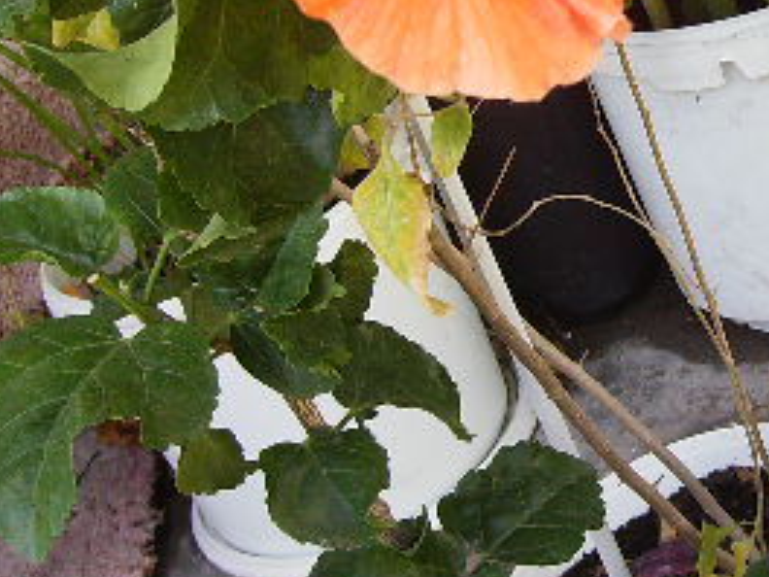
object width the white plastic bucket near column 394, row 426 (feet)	0.6
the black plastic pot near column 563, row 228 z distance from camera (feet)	4.4
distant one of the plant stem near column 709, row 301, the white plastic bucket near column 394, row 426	white plastic bucket
